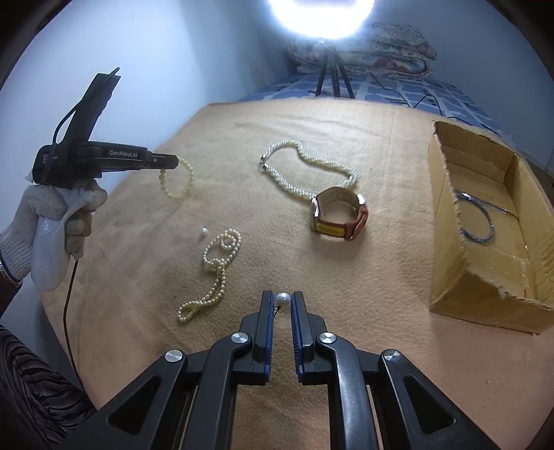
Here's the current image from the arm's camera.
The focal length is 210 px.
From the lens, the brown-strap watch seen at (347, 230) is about 18.5 centimeters away.
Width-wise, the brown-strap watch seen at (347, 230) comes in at 5.3 centimeters.
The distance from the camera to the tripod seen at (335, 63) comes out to 39.6 centimeters.
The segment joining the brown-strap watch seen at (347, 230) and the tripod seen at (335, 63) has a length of 50.8 centimeters.
